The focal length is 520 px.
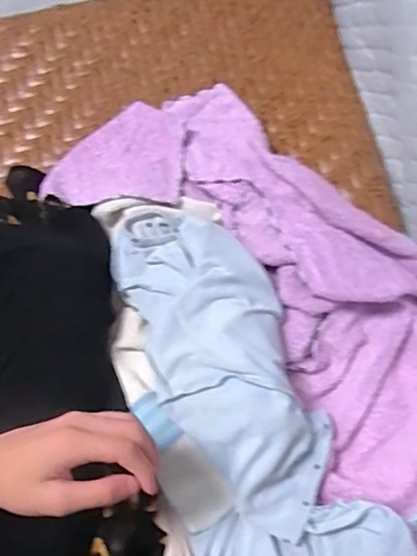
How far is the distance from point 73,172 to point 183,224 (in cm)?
15.3

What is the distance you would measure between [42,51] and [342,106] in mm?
385

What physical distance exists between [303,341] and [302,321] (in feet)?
0.07

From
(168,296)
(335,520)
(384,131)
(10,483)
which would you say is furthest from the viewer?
(384,131)

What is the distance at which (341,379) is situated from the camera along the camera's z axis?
0.55 m

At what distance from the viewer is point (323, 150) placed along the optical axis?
0.68 meters

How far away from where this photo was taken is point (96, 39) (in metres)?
0.72

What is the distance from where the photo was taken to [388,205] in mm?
660

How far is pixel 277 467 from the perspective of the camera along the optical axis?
1.496ft

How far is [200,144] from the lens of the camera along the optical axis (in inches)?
25.67

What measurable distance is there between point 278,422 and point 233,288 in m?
0.14

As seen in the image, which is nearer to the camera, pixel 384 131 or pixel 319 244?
pixel 319 244

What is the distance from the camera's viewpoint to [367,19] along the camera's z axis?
2.154 ft

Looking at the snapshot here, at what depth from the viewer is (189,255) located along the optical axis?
1.890 ft

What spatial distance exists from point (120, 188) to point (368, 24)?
34.3cm

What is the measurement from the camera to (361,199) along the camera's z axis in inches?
25.51

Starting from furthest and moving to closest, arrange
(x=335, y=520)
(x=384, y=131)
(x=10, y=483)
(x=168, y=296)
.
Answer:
(x=384, y=131) > (x=168, y=296) > (x=335, y=520) > (x=10, y=483)

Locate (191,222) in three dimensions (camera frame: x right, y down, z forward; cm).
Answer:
(-1.9, -5.3, 57.4)

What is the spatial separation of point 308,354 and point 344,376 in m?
0.05

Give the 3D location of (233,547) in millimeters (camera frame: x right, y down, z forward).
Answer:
(23, 253, 454)

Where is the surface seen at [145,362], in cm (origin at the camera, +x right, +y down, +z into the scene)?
(-6.7, 9.2, 53.3)

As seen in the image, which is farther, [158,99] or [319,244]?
[158,99]
